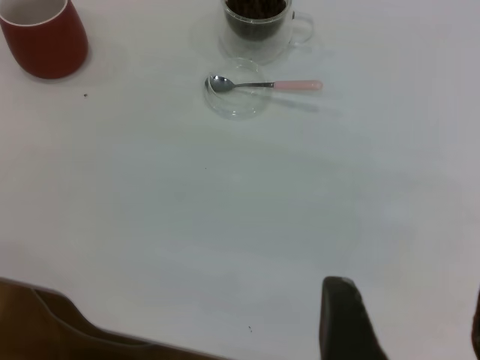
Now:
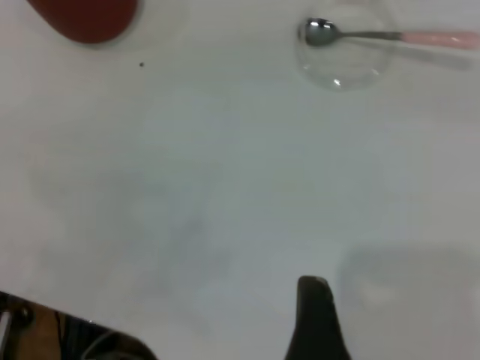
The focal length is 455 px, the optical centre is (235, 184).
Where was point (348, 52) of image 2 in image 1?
[239, 95]
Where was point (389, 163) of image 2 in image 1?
[270, 162]
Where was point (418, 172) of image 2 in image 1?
[289, 167]
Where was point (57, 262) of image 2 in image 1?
out of view
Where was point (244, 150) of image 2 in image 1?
[165, 154]
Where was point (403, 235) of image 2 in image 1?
[282, 207]
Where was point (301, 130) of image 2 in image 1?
[208, 141]
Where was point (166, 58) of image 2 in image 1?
[106, 94]
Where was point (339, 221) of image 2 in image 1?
[236, 200]
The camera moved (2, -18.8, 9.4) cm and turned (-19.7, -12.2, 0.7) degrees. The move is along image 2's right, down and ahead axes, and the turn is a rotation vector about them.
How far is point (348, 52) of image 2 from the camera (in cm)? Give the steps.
Match in image 1: (239, 95)
Lens distortion: small
Without the rotation = (239, 95) rotated by (19.7, 12.2, -0.7) degrees = (344, -93)
Parallax in y = -93 - 52 = -145 px
Pixels from centre = -93 - 184 = -277 px
Depth = (focal length × move down - pixels from centre × move ahead) / parallax = (455 × (-18.8) - (-277) × 9.4) / (-145) = (-8554 - (-2603.8)) / (-145) = -5950.2 / (-145) = 41.0 cm
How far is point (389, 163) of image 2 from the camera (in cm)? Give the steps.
Match in image 1: (270, 162)
Lens distortion: small
Without the rotation = (270, 162) rotated by (19.7, 12.2, -0.7) degrees = (378, -11)
Parallax in y = -11 - 163 = -174 px
Pixels from centre = -11 - 184 = -195 px
Depth = (focal length × move down - pixels from centre × move ahead) / parallax = (455 × (-18.8) - (-195) × 9.4) / (-174) = (-8554 - (-1833)) / (-174) = -6721 / (-174) = 38.6 cm
